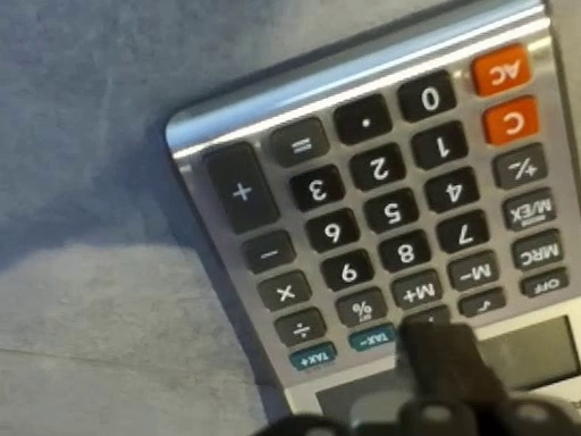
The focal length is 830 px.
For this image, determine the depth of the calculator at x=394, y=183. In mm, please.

224

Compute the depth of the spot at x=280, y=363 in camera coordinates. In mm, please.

251

